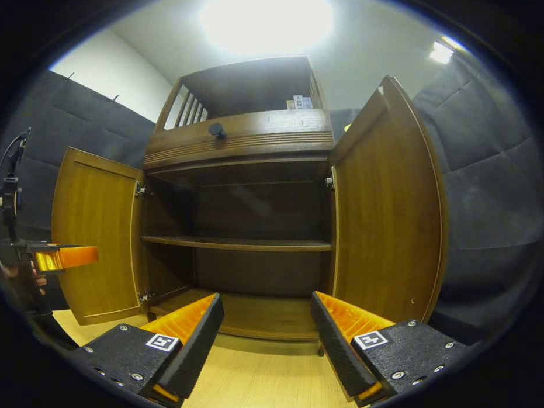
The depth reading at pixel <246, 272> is seven hundred twenty-seven millimetres.
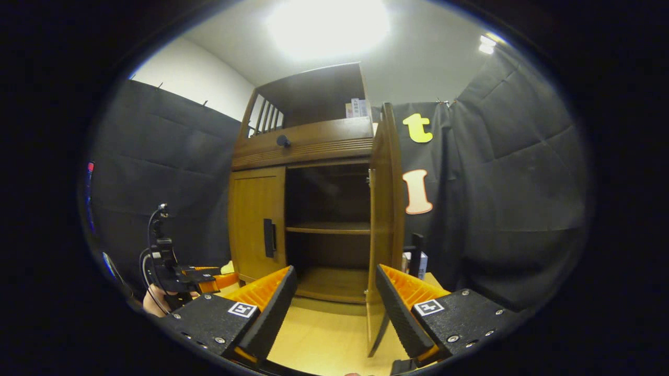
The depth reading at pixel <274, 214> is five hundred ten millimetres.
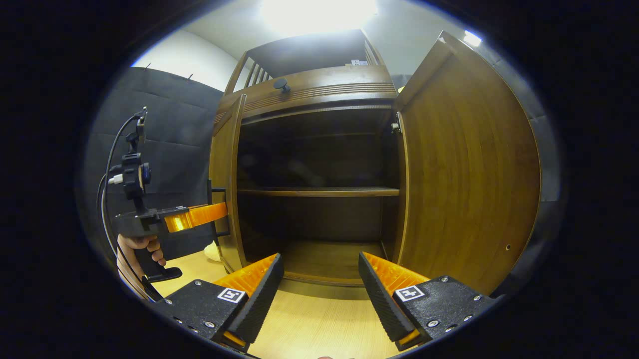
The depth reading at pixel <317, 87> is three hundred forty-one millimetres.
